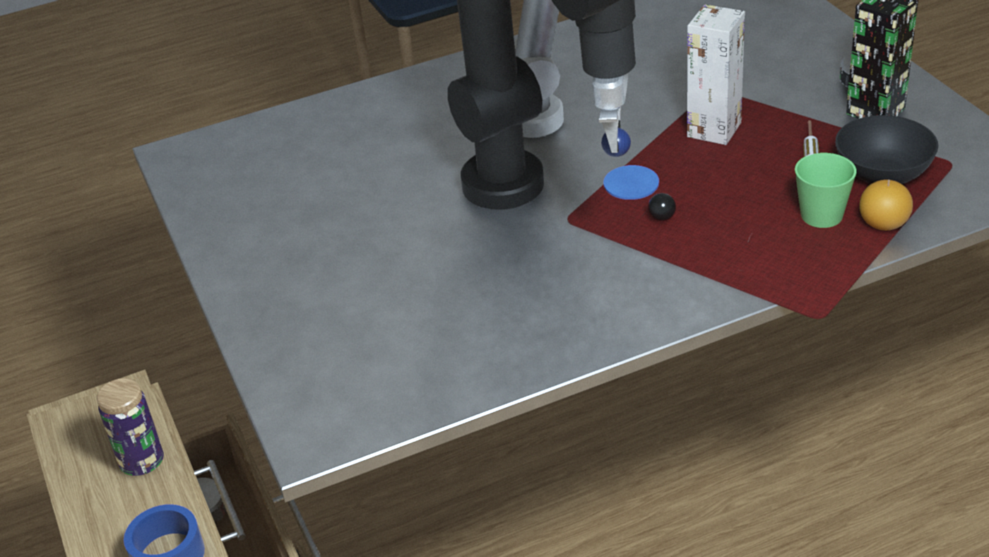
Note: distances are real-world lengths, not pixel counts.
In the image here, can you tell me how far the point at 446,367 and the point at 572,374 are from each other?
0.176 m

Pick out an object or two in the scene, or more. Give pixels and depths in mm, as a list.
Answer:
- bowl (886, 148): 2229 mm
- ball (622, 143): 1879 mm

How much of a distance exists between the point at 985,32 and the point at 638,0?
1.603m

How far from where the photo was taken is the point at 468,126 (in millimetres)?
2145

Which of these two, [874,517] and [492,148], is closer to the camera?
[492,148]

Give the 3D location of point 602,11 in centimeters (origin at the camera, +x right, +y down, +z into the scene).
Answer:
(13.5, -33.1, 173.9)

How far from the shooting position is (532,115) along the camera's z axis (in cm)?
215.6

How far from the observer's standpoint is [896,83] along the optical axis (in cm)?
227.1

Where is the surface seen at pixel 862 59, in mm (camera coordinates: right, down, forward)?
(594, -352, 2256)

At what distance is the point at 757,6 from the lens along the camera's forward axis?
264.6 cm

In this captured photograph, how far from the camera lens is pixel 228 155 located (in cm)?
239.8

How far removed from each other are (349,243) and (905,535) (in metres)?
1.166

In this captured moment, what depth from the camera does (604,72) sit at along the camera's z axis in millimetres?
1795

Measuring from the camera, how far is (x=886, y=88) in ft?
7.392

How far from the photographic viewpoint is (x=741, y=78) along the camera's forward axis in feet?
7.482

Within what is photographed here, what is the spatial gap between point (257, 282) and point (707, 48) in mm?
789

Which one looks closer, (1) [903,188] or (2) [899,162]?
(1) [903,188]
